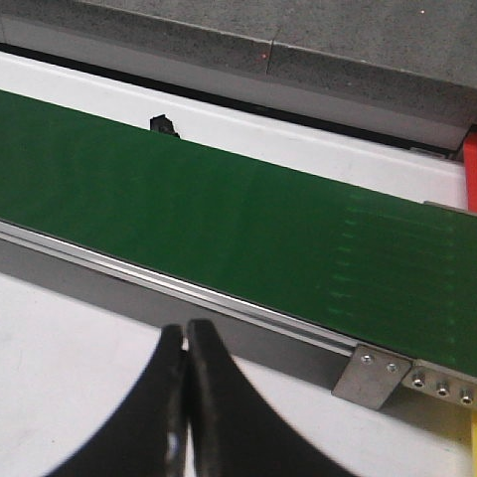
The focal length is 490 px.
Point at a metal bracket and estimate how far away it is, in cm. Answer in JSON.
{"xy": [375, 372], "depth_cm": 31.8}
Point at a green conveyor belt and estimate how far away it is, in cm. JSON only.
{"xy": [402, 275], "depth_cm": 34.6}
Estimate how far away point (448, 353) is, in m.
0.304
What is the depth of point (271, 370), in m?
0.368
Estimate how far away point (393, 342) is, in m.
0.308
